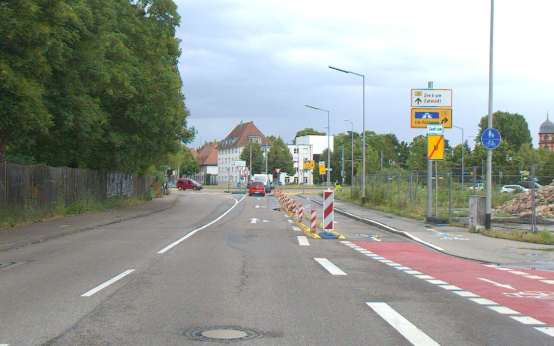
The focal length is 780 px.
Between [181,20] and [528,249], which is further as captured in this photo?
[181,20]

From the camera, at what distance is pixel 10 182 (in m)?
26.0

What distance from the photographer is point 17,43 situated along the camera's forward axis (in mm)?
18412

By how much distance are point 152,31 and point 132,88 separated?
815cm

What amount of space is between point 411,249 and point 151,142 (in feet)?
82.3

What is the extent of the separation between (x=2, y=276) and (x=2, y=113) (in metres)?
7.29

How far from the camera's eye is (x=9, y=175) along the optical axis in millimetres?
25905

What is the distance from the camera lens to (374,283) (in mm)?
11486

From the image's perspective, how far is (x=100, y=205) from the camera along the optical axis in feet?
120

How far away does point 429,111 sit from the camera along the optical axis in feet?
97.1

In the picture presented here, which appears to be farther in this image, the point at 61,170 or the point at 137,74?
the point at 137,74

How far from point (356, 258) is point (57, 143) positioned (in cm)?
2149

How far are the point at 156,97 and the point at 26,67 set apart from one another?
58.9 ft

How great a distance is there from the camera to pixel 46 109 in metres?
23.2

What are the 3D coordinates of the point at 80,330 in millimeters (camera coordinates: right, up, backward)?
(-1895, -1455, -7455)

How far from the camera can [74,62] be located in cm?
2495

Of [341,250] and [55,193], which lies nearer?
[341,250]

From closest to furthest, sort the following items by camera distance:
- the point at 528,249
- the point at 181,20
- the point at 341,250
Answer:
the point at 341,250, the point at 528,249, the point at 181,20

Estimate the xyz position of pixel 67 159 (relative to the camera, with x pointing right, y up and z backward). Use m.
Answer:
(-9.10, 0.56, -33.43)

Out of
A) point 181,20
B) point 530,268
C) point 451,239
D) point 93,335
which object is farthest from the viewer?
point 181,20

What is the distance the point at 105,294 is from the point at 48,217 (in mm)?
18847

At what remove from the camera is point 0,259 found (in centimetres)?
1453

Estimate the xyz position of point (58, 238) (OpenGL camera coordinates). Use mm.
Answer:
(-5757, -1640, -20312)
